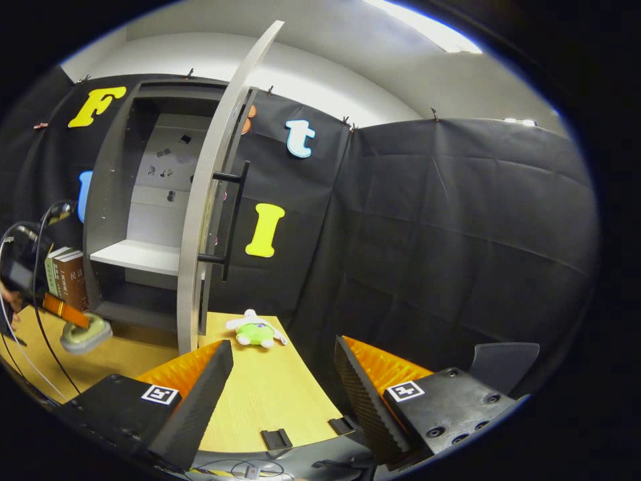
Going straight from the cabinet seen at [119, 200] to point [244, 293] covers 80 centimetres.
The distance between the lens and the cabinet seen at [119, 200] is 43 centimetres.
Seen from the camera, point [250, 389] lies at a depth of 44 centimetres.
